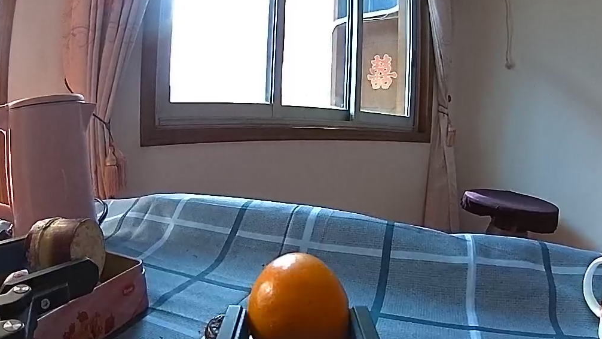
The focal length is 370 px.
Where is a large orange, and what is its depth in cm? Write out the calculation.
Location: (298, 307)
Opposite edges: (247, 310), (348, 310)
Apparent size = 348 - 247 = 101 px
Real size ~ 3.2 cm
Distance = focal length * real size / apparent size = 370 * 3.2 / 101 = 11.7 cm
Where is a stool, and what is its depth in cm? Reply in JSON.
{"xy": [514, 212], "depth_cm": 171.4}
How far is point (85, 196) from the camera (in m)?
0.469
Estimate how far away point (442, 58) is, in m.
2.085
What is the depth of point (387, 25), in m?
2.034
